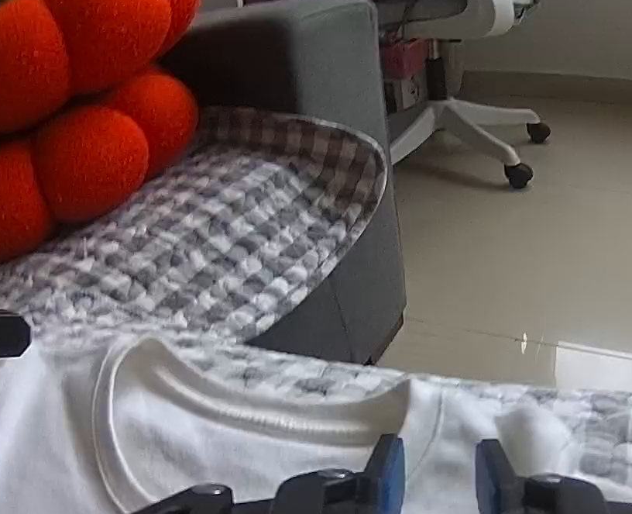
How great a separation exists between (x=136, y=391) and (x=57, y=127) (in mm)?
335

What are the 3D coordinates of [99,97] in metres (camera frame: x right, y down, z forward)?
(-0.223, -0.161, 0.539)

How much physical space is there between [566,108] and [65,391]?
1.824m

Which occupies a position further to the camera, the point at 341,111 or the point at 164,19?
the point at 341,111

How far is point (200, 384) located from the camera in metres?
0.263

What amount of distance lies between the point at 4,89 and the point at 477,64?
1.850 metres

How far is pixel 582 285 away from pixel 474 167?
578 millimetres

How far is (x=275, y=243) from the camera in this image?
51.4 cm

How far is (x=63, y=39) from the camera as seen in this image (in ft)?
1.481

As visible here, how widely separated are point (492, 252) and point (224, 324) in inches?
30.15

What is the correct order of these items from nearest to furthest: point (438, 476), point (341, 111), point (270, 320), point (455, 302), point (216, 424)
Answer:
point (438, 476), point (216, 424), point (270, 320), point (341, 111), point (455, 302)

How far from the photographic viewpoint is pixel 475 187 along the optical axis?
1.327 m

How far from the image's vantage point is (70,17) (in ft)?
1.480

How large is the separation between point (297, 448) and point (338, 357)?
512mm

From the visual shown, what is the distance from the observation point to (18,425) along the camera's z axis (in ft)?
0.838

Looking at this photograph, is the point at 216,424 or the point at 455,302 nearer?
the point at 216,424

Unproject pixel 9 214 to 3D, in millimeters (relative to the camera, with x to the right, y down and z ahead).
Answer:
(-275, -43, 460)

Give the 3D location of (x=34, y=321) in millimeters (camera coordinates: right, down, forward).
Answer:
(-203, 40, 374)

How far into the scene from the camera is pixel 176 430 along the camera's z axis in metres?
0.238

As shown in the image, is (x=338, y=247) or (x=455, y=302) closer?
(x=338, y=247)

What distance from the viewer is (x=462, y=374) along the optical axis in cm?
80.2

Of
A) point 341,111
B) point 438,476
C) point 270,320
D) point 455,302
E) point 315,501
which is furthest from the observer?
point 455,302

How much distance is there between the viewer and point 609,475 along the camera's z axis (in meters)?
0.172
